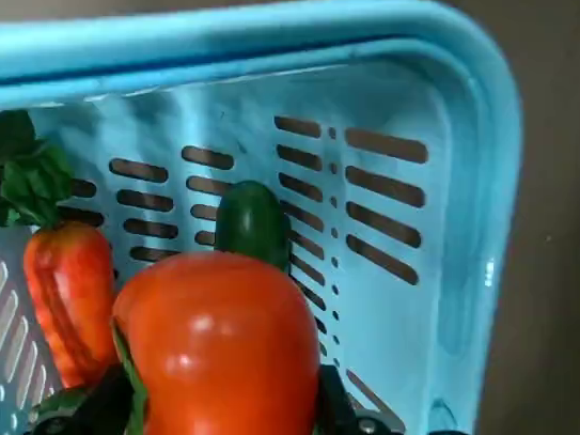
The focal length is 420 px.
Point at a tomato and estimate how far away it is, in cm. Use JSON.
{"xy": [216, 359], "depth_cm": 11.3}
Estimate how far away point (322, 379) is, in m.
0.131
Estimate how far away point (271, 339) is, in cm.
11.8
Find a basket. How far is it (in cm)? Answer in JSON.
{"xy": [417, 187], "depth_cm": 15.0}
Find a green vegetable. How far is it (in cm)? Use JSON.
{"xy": [253, 222], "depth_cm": 23.2}
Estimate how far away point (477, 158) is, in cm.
12.7
